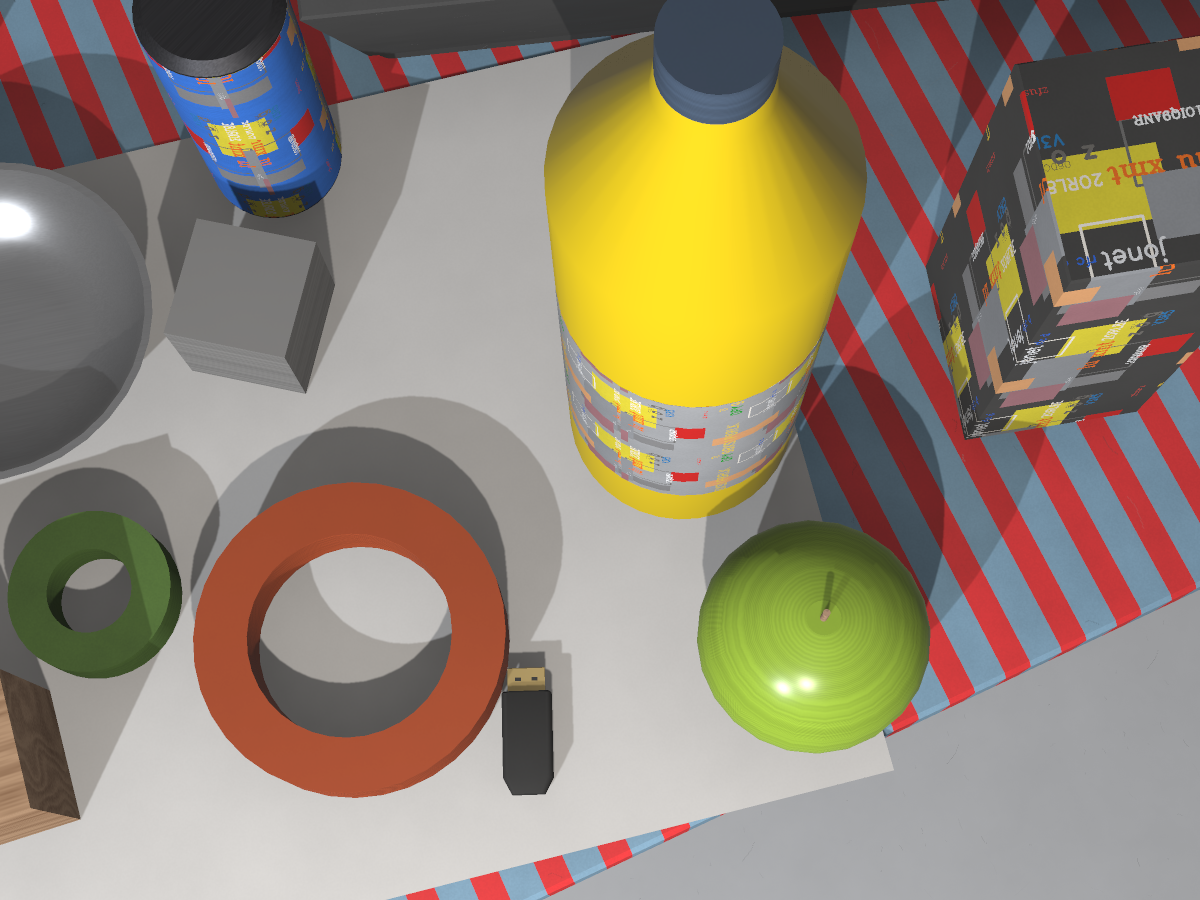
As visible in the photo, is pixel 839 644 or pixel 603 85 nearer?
pixel 603 85

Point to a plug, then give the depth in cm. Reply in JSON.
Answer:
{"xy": [527, 732], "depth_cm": 68.4}

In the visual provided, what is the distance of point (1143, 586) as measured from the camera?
706 millimetres

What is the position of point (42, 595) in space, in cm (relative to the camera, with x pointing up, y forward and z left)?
(-5.5, 69.1, 20.9)

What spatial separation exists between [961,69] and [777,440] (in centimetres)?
20.8

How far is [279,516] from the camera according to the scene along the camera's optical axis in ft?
2.272

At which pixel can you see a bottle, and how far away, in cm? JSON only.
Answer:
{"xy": [697, 252], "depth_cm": 47.1}

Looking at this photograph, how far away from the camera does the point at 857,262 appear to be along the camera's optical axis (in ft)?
2.434

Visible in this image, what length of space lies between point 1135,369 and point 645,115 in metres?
0.280

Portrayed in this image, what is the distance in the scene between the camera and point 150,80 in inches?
30.21

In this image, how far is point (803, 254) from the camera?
0.482 meters

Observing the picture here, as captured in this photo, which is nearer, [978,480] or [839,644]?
[839,644]

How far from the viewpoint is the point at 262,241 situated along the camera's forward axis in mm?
697

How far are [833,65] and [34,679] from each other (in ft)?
1.324

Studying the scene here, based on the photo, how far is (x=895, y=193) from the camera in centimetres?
74.9

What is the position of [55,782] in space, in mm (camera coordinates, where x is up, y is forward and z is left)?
(-121, 670, 198)

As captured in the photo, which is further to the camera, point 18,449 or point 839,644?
point 18,449

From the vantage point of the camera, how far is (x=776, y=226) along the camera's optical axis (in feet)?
1.543

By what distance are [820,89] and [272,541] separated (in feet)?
0.993
